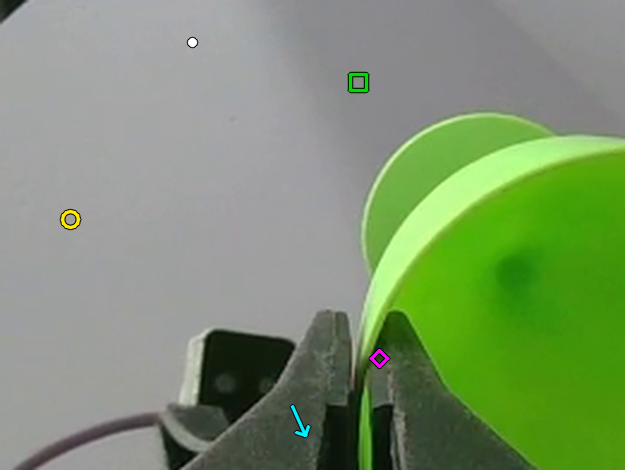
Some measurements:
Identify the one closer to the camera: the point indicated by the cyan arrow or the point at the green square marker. the point indicated by the cyan arrow
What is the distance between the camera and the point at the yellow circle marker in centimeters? approx. 85.2 centimeters
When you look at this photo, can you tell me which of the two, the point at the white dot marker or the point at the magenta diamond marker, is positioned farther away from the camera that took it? the point at the white dot marker
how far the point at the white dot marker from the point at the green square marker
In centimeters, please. approx. 16.5 centimeters
